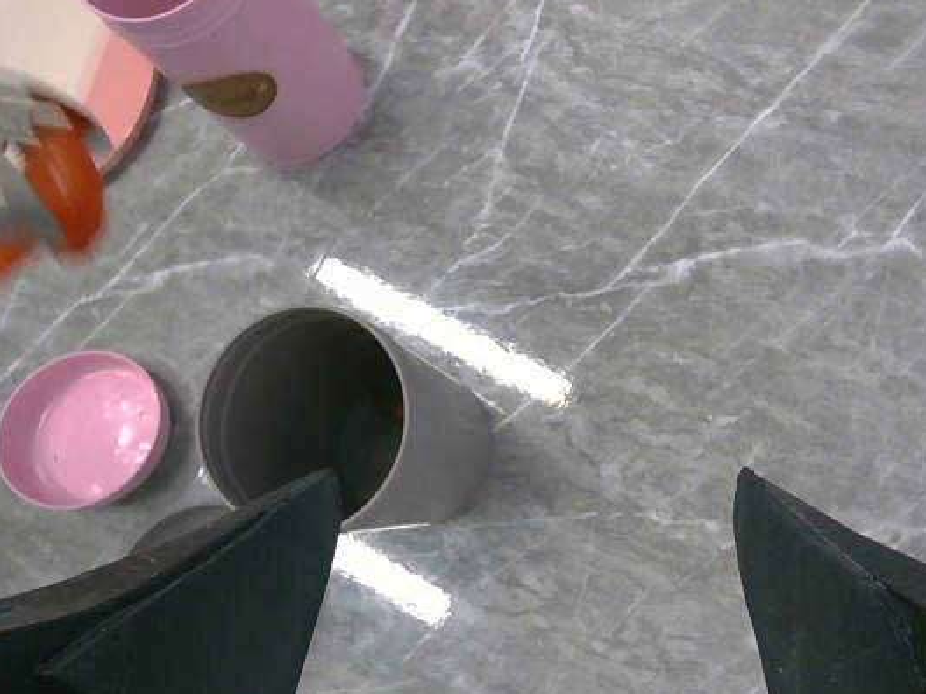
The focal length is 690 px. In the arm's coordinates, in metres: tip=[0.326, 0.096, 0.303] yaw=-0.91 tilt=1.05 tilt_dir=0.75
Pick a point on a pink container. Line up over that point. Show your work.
Pink container: at (253, 51)
Where the gripper would land: (623, 511)
Offset right in the image ≈ -0.205 m
Offset up in the image ≈ 0.262 m
Image right, in the arm's axes = (cos(yaw), sin(yaw)) = (cos(-0.91), sin(-0.91)) = (0.614, -0.790)
Image up, in the arm's axes = (-sin(yaw), cos(yaw)) = (0.790, 0.614)
Move = offset right × image right + offset up × image up = -0.205 × (0.614, -0.790) + 0.262 × (0.790, 0.614) = (0.081, 0.323) m
Goal = tip + move = (0.326, 0.096) + (0.081, 0.323) = (0.407, 0.419) m
Length of the move = √(0.081² + 0.323²) = 0.333 m
Already lined up (within 0.02 m)? 0.333 ≥ 0.02, so no
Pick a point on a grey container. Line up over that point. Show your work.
Grey container: at (311, 389)
Where the gripper would land: (623, 511)
Offset right in the image ≈ -0.175 m
Offset up in the image ≈ 0.068 m
Image right, in the arm's axes = (cos(yaw), sin(yaw)) = (cos(-0.91), sin(-0.91)) = (0.614, -0.790)
Image up, in the arm's axes = (-sin(yaw), cos(yaw)) = (0.790, 0.614)
Move = offset right × image right + offset up × image up = -0.175 × (0.614, -0.790) + 0.068 × (0.790, 0.614) = (-0.054, 0.180) m
Goal = tip + move = (0.326, 0.096) + (-0.054, 0.180) = (0.272, 0.276) m
Length of the move = √((-0.054)² + 0.180²) = 0.188 m
Already lined up (within 0.02 m)? 0.188 ≥ 0.02, so no
